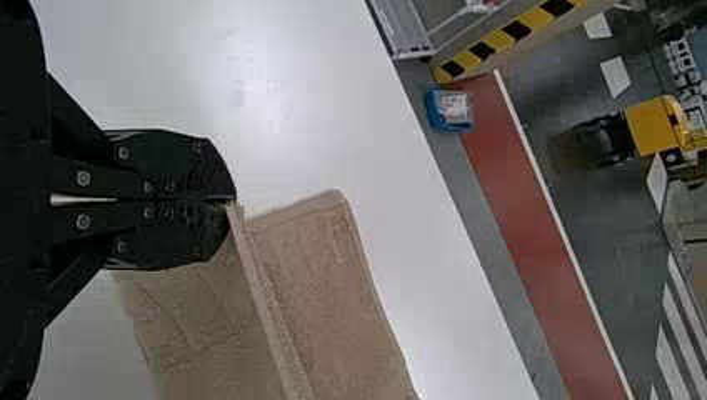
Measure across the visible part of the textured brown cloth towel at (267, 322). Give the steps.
Physical size ≈ 19.6 cm
Endpoints: (151, 365), (372, 285)
Size in pixels = √((372 - 151)² + (365 - 285)²) = 235 px
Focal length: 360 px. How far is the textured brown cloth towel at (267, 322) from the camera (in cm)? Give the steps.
Distance from the camera = focal length · physical size / size in pixels = 360 · 19.6 / 235 = 30.0 cm
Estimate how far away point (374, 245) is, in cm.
37.7
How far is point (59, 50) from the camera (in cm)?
24.2
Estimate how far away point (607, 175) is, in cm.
398.7
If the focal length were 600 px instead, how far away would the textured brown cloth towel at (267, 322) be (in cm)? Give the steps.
Distance from the camera = focal length · physical size / size in pixels = 600 · 19.6 / 235 = 50.0 cm
